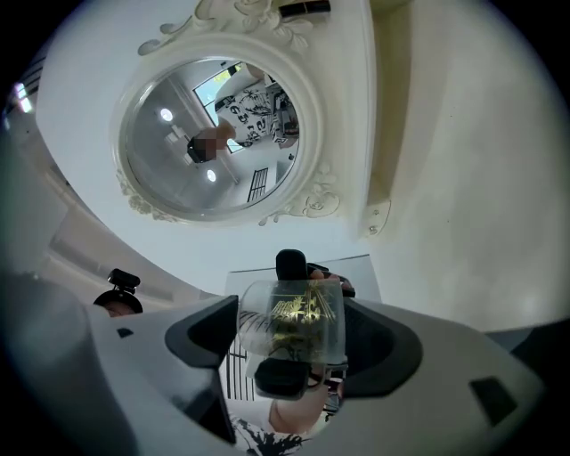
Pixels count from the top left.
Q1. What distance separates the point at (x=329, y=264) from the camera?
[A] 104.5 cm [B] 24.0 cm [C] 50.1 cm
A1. [A] 104.5 cm

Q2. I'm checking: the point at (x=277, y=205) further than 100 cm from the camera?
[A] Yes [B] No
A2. [B] No

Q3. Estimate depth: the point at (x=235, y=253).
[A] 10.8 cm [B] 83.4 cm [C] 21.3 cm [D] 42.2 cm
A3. [B] 83.4 cm

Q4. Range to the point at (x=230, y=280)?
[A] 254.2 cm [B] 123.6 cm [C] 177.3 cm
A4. [B] 123.6 cm

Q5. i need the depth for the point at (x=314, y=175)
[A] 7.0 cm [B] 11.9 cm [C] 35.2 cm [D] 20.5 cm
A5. [C] 35.2 cm

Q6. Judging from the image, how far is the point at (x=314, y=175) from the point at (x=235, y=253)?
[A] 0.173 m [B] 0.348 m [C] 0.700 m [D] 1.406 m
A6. [C] 0.700 m

